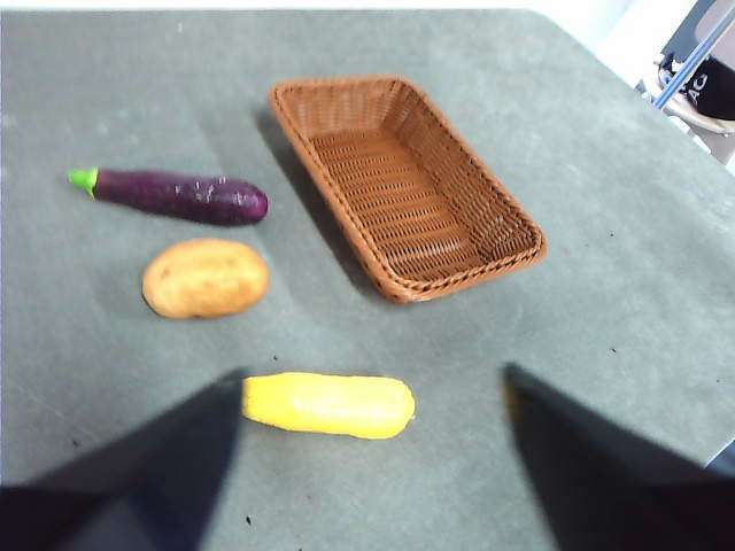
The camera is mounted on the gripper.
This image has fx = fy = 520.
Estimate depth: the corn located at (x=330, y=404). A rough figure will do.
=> about 37 cm
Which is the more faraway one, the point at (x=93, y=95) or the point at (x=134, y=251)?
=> the point at (x=93, y=95)
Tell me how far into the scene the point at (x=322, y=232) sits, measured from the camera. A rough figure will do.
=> about 53 cm
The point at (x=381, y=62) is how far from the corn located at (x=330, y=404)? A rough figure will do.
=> about 57 cm
